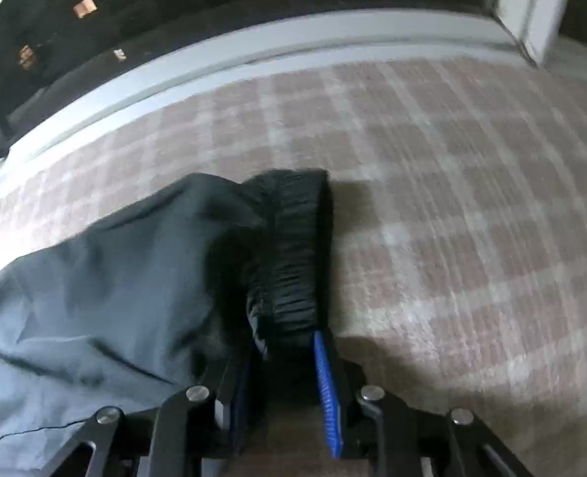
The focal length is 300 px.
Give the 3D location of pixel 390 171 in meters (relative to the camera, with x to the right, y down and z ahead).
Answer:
(0.052, -0.037, 0.155)

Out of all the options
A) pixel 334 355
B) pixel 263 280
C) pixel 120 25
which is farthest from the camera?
pixel 120 25

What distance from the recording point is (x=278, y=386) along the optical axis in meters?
0.113

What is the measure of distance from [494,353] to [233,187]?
5.86 inches

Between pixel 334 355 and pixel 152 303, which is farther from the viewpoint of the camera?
pixel 152 303

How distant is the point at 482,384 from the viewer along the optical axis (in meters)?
0.102

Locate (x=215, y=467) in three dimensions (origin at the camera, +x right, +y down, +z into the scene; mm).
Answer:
(-35, 104, 105)

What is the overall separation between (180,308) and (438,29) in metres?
0.306

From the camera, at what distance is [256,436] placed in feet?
0.359

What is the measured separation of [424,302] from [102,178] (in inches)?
9.09

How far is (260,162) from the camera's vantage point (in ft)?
0.561

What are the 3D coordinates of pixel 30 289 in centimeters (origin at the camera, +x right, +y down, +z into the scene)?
(-19.1, 3.3, 15.5)

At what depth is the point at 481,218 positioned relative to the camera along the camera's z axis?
0.134 metres

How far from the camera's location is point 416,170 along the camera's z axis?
0.152m

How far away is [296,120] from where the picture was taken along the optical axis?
0.182m

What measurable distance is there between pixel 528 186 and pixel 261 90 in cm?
19.1

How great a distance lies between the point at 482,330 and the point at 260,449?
11.2cm

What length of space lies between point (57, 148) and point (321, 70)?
272mm

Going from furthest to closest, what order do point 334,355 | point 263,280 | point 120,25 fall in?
1. point 120,25
2. point 263,280
3. point 334,355

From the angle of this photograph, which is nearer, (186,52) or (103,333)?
(103,333)

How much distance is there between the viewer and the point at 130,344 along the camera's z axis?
127 millimetres

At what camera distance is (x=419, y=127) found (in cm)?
16.6

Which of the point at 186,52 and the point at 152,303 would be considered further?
the point at 186,52
